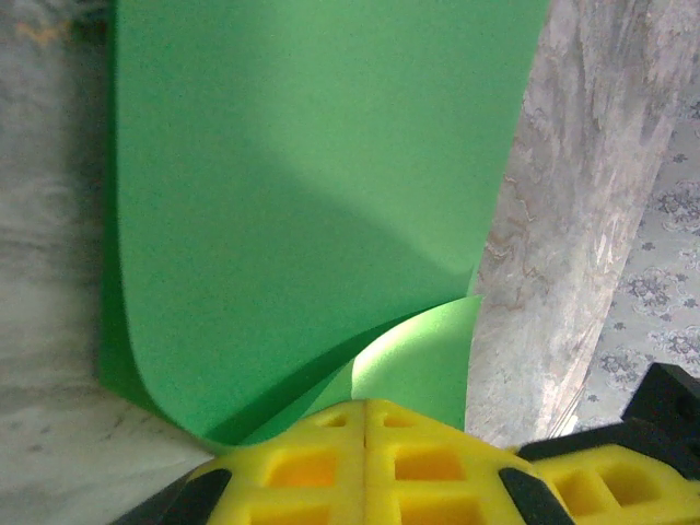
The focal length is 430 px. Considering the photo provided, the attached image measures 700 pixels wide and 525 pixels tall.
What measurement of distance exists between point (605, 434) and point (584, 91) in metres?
0.123

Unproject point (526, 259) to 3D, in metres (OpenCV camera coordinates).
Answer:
(0.067, -0.001, 0.168)

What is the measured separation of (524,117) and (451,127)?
4.3 centimetres

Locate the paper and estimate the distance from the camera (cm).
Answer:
(307,186), 6.5 cm

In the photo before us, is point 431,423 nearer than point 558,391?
Yes

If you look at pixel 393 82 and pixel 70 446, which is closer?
pixel 70 446

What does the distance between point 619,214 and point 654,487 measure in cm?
29.6

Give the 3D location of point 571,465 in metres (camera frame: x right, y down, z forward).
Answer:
(0.052, 0.048, 0.102)

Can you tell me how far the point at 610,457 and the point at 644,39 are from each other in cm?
21.5

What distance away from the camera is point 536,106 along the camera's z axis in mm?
127

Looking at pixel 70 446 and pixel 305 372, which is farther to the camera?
pixel 305 372

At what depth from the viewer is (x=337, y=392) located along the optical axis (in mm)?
85

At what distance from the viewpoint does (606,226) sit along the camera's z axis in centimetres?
30.5

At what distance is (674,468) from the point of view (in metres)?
0.099

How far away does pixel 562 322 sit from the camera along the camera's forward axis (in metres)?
0.281

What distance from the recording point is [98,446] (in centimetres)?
5.0

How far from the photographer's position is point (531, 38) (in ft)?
0.359

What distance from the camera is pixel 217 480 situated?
6.1 centimetres
